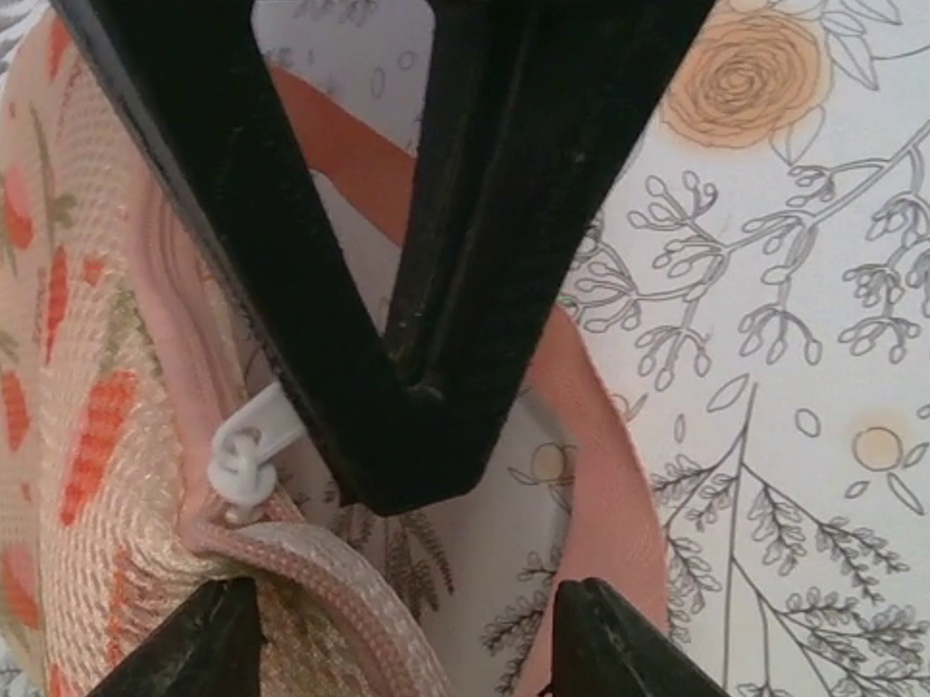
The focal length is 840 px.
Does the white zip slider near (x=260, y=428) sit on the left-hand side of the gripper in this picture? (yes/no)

Yes.

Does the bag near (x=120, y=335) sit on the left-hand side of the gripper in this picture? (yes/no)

Yes.

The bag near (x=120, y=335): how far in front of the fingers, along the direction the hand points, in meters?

0.042 m.

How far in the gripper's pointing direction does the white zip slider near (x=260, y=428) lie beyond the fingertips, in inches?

0.7 in.

